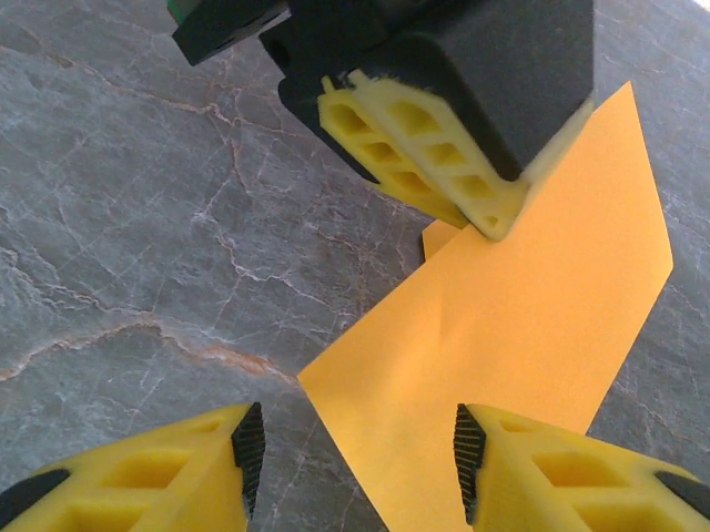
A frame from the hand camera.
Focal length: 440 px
The paper at (524, 324) lies ahead of the gripper tips, along the gripper axis, by 37 millimetres.
Aligning the TCP with the paper at (524, 324) requires a shift to the right.
